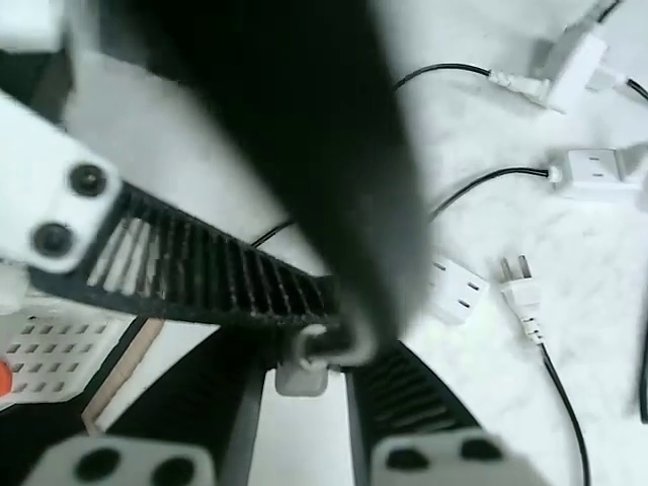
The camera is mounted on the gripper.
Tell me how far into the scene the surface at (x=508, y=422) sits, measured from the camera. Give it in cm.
The surface at (x=508, y=422) sits about 25.0 cm away.
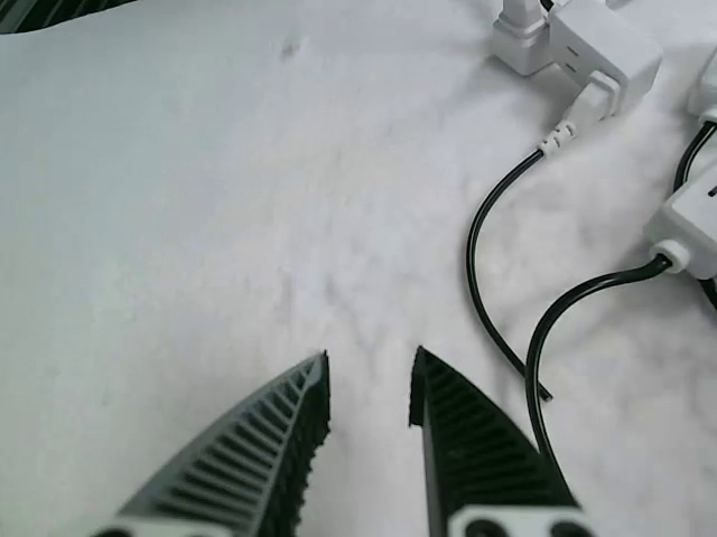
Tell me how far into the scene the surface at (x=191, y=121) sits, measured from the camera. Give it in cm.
The surface at (x=191, y=121) sits about 32.5 cm away.
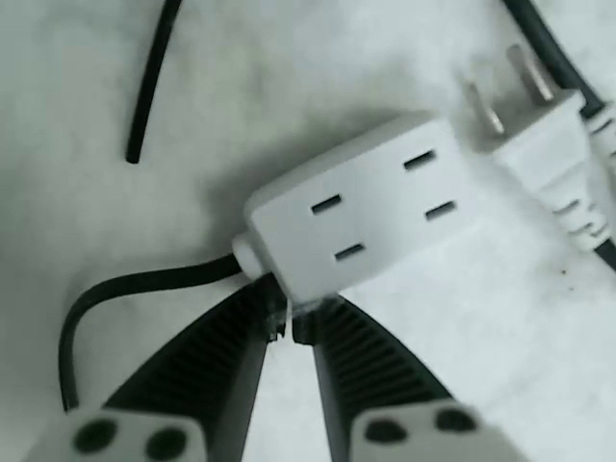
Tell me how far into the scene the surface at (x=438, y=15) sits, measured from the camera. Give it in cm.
The surface at (x=438, y=15) sits about 10.3 cm away.
